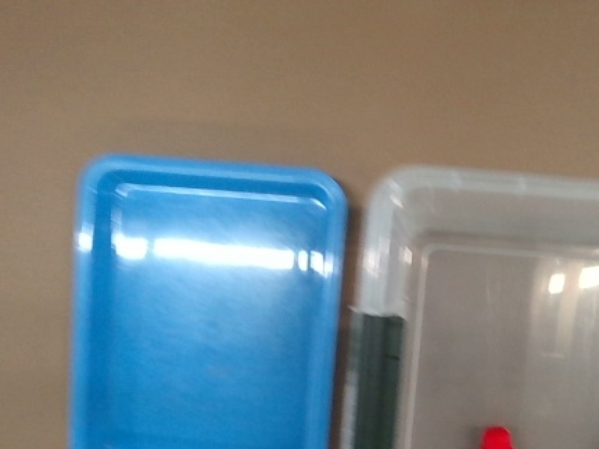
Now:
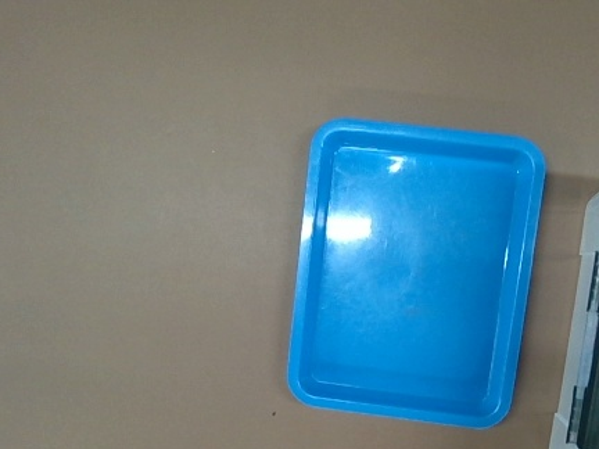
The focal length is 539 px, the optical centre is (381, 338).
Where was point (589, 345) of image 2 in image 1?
[350, 426]
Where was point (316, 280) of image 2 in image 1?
[101, 338]
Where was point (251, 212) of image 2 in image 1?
[26, 262]
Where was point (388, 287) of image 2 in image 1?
[185, 344]
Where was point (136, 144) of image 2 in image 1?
out of view
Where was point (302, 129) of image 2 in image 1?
[78, 167]
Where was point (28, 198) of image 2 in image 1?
out of view
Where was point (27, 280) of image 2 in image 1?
out of view
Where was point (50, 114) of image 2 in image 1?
out of view
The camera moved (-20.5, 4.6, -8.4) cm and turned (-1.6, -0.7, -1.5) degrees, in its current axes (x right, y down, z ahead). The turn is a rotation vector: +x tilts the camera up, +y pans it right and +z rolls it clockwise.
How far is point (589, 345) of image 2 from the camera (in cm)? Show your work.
Match in image 1: (350, 426)
Lens distortion: small
Without the rotation = (350, 426) rotated by (1.6, 0.7, 1.5) degrees = (355, 410)
Parallax in x = 355 - 589 = -234 px
Pixels from centre = 355 - 381 = -26 px
Depth = (focal length * move right - pixels from centre * move ahead) / parallax = (539 * (-20.5) - (-26) * (-8.4)) / (-234) = (-11049.5 - 218.4) / (-234) = -11267.9 / (-234) = 48.2 cm
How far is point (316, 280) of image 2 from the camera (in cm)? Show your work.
Match in image 1: (101, 338)
Lens distortion: small
Without the rotation = (101, 338) rotated by (1.6, 0.7, 1.5) degrees = (109, 316)
Parallax in x = 109 - 316 = -207 px
Pixels from centre = 109 - 381 = -272 px
Depth = (focal length * move right - pixels from centre * move ahead) / parallax = (539 * (-20.5) - (-272) * (-8.4)) / (-207) = (-11049.5 - 2284.8) / (-207) = -13334.3 / (-207) = 64.4 cm
